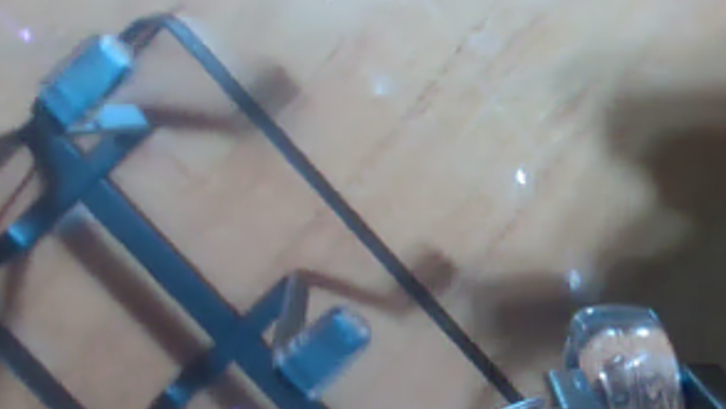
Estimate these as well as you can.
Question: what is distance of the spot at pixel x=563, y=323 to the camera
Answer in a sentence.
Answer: From the viewpoint of this photo, the spot at pixel x=563, y=323 is 15.3 inches away.

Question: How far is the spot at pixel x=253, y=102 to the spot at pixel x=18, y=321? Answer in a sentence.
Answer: The segment joining the spot at pixel x=253, y=102 and the spot at pixel x=18, y=321 has a length of 4.6 inches.

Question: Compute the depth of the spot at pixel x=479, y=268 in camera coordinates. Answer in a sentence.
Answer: In this image, the depth of the spot at pixel x=479, y=268 is roughly 15.3 inches.

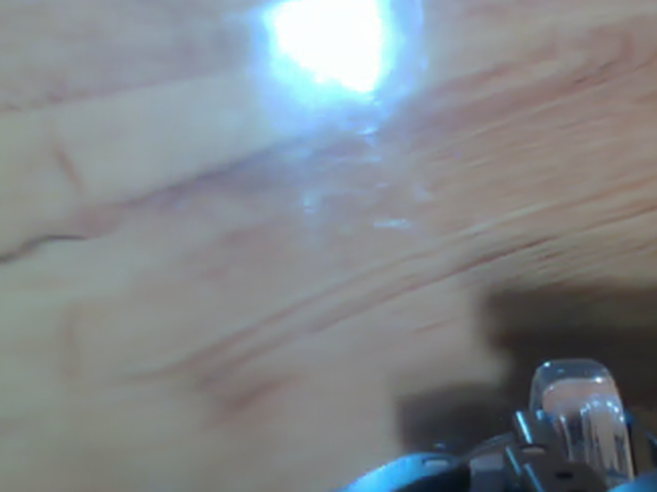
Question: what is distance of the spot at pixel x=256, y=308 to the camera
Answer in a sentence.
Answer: From the viewpoint of this photo, the spot at pixel x=256, y=308 is 15.4 inches away.

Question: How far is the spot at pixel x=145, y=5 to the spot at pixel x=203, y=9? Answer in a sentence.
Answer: The segment joining the spot at pixel x=145, y=5 and the spot at pixel x=203, y=9 has a length of 0.9 inches.

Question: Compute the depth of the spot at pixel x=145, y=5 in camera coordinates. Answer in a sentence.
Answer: In this image, the depth of the spot at pixel x=145, y=5 is roughly 15.0 inches.

